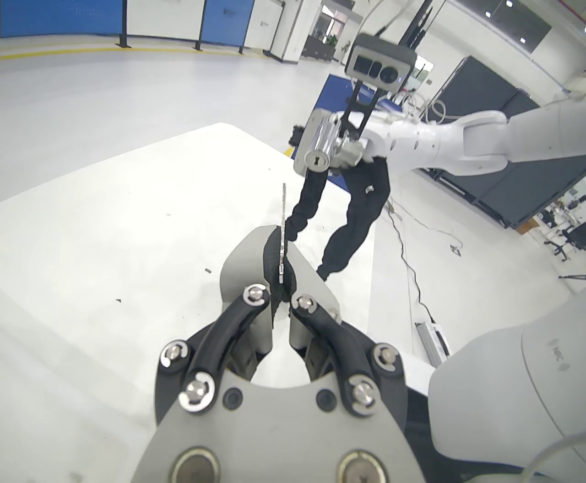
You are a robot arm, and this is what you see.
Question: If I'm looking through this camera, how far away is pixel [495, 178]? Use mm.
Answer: Measured from the camera, pixel [495, 178] is 3289 mm away.

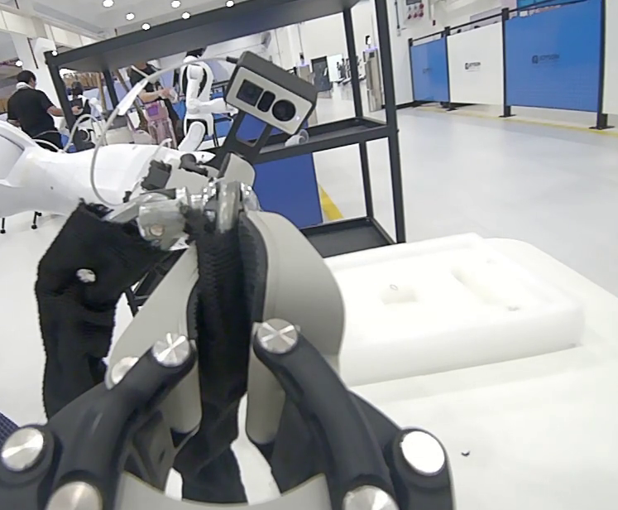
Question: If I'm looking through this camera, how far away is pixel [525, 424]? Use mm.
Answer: Measured from the camera, pixel [525, 424] is 350 mm away.

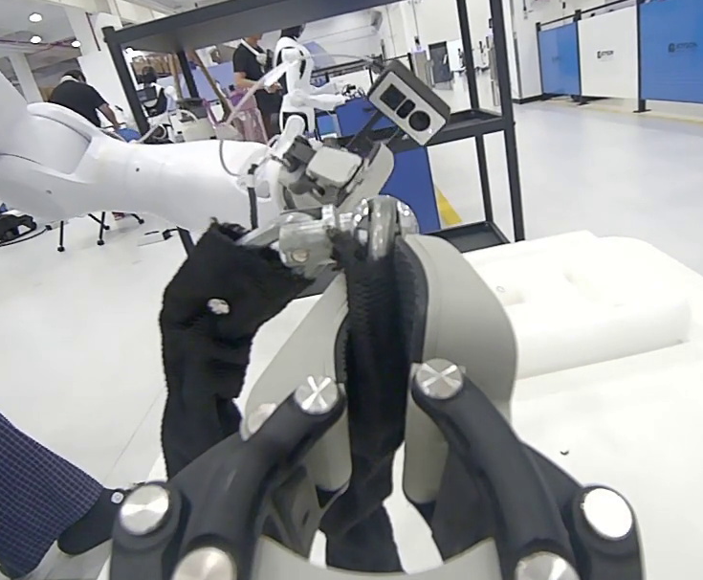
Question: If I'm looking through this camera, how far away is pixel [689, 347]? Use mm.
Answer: Measured from the camera, pixel [689, 347] is 388 mm away.

